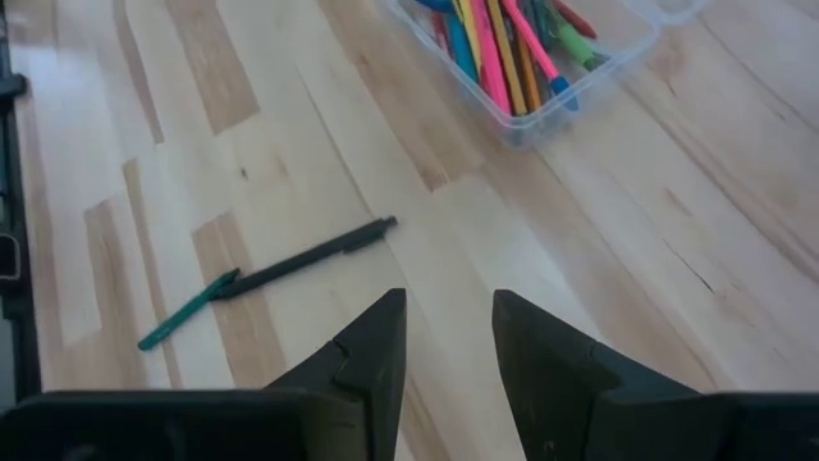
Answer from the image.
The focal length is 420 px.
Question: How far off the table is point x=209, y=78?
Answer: 0.0 centimetres.

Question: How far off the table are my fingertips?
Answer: 15.7 centimetres.

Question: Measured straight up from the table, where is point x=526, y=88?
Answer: 1.8 centimetres.

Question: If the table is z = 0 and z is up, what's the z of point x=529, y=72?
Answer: 2.1 centimetres.

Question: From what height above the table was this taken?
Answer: 26.6 centimetres.

